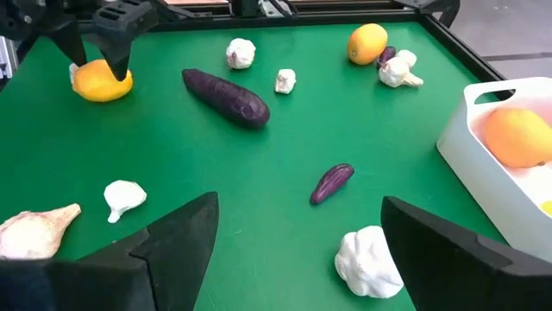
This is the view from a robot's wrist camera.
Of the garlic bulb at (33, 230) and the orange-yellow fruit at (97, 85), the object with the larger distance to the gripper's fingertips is the orange-yellow fruit.
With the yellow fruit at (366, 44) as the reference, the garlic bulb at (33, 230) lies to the left in the picture.
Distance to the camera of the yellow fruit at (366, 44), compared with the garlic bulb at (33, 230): farther.
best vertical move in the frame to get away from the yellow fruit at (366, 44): down
